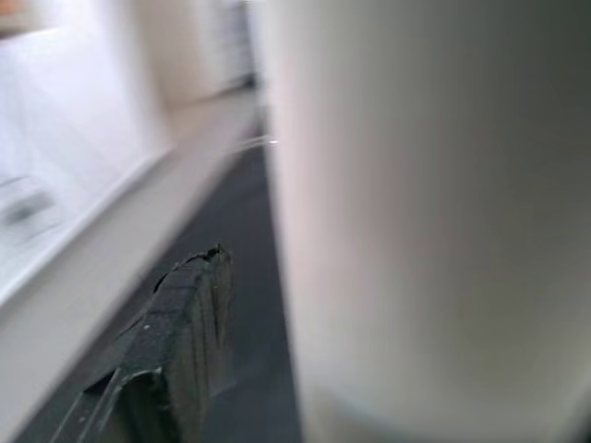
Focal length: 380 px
<question>Is the surface at (121,393) more in the foreground than the surface at (207,301)?</question>
<answer>Yep.</answer>
<question>Is the surface at (178,281) more in the foreground than the surface at (427,87)?</question>
<answer>Nope.</answer>
<question>What is the depth value of the surface at (174,415)? Answer in a sentence.</question>
<answer>Its depth is about 6.2 centimeters.</answer>
<question>Find the distance between the surface at (157,336) and the camera. Tell me briefly.</question>
<answer>Approximately 6.5 centimeters.</answer>
